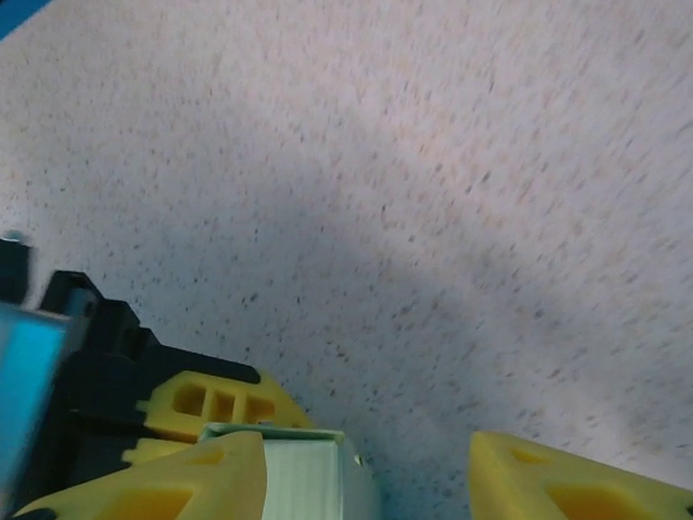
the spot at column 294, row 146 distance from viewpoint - 31.5 cm
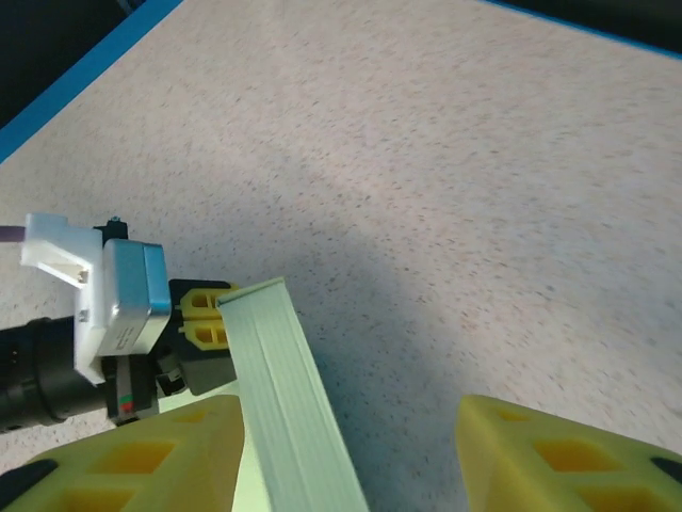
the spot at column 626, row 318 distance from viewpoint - 29.5 cm
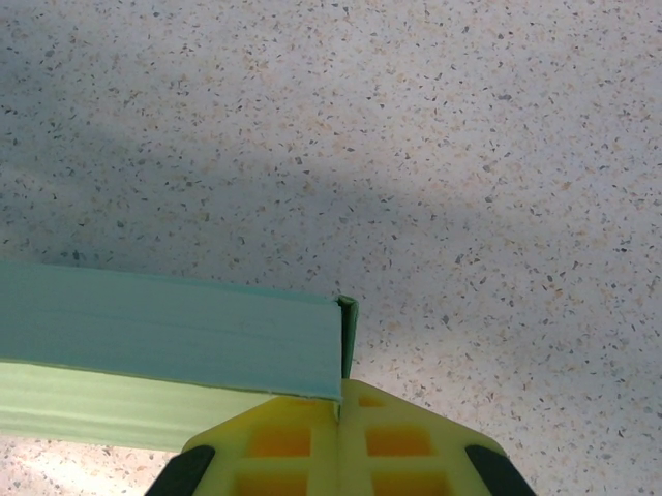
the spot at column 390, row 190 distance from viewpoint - 21.4 cm
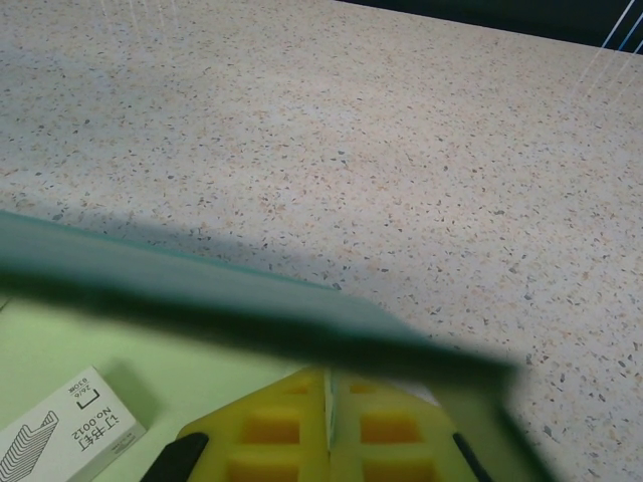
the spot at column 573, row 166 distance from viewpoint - 28.5 cm
